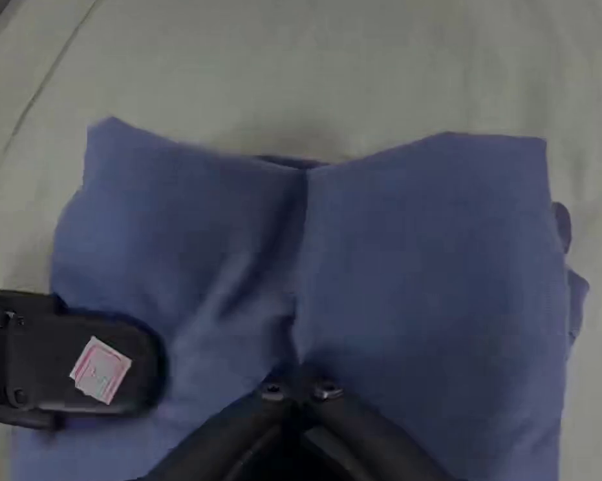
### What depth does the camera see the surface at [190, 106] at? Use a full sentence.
Seen from the camera, the surface at [190, 106] lies at a depth of 191 mm.

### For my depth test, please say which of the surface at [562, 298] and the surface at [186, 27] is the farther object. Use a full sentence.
When the surface at [562, 298] and the surface at [186, 27] are compared by camera distance, the farther is the surface at [186, 27].

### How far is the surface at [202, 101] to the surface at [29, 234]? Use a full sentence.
In the real scene, the surface at [202, 101] and the surface at [29, 234] are separated by 155 mm, point to point.

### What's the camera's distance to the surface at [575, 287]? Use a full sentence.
The scene depth at the surface at [575, 287] is 109 mm.

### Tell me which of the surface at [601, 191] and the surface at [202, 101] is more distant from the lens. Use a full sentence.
Of the surface at [601, 191] and the surface at [202, 101], the one with the larger depth is the surface at [202, 101].

